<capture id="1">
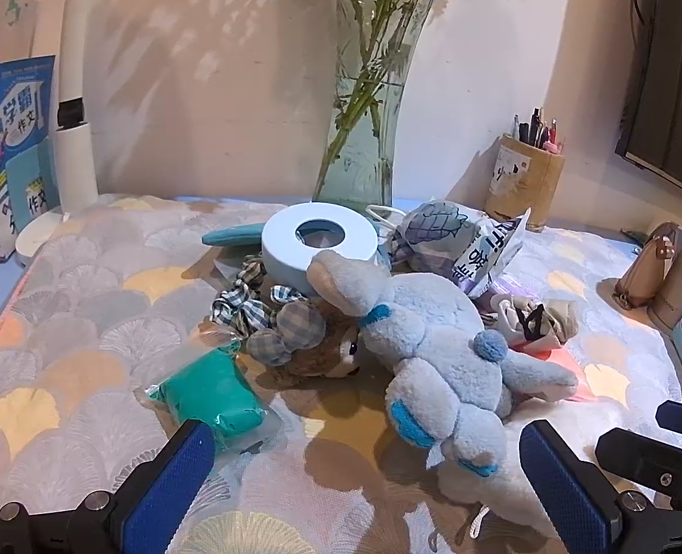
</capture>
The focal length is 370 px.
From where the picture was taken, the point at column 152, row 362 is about 190 mm away.
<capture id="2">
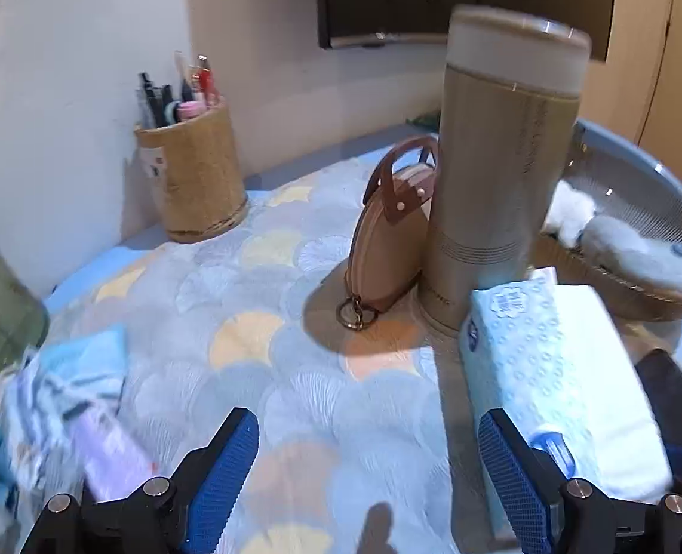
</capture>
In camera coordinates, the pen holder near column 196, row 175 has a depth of 293 mm.
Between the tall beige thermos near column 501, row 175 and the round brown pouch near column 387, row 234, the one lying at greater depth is the round brown pouch.
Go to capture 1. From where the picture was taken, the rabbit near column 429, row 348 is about 138 mm away.
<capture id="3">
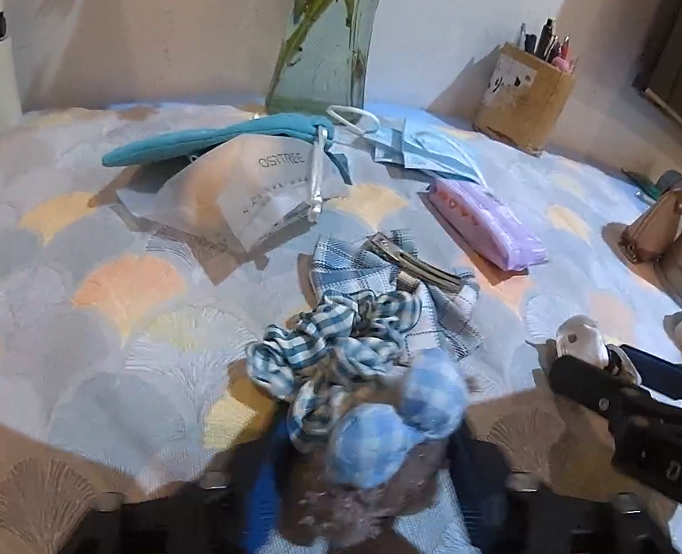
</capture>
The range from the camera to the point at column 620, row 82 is 393 mm.
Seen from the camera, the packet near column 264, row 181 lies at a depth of 142 mm.
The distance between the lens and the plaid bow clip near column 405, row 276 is 169 mm.
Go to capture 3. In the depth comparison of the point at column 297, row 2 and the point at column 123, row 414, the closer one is the point at column 123, row 414.
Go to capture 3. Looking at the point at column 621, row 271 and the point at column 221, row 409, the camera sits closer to the point at column 221, row 409.
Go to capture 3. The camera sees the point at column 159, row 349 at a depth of 130 mm.
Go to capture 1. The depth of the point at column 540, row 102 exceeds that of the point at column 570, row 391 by 308 mm.
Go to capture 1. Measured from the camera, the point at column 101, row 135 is 364 mm away.
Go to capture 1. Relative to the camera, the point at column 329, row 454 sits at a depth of 156 mm.
